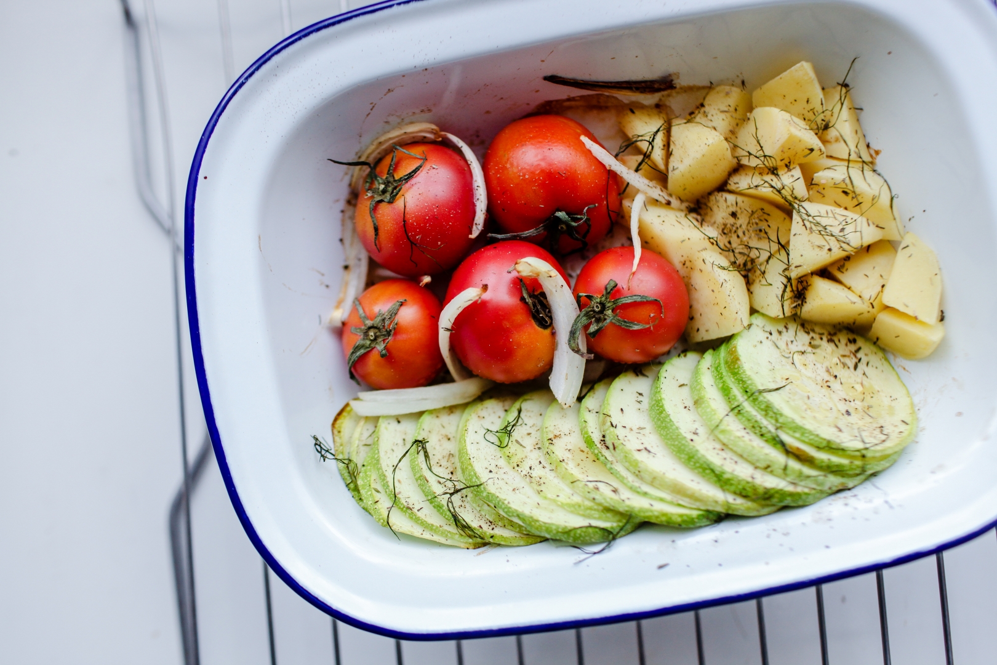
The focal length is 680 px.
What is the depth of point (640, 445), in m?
0.222
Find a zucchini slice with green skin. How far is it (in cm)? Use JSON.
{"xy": [823, 387], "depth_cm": 22.7}
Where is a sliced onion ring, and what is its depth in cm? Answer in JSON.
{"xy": [564, 322], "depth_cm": 23.3}
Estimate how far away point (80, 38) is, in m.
0.292
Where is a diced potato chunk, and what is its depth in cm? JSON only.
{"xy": [697, 272], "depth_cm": 23.7}
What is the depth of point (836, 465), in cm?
21.4
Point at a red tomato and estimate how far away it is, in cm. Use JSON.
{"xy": [503, 315], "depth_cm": 22.8}
